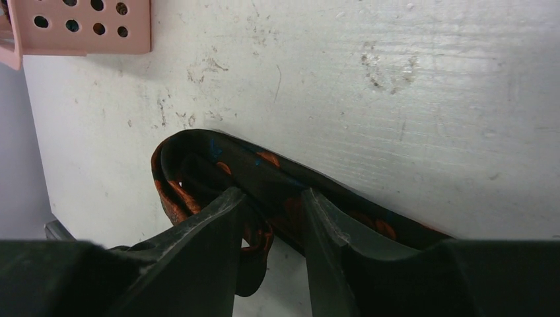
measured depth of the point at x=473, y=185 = 106 mm
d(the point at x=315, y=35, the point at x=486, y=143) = 84 mm
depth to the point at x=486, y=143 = 101 mm
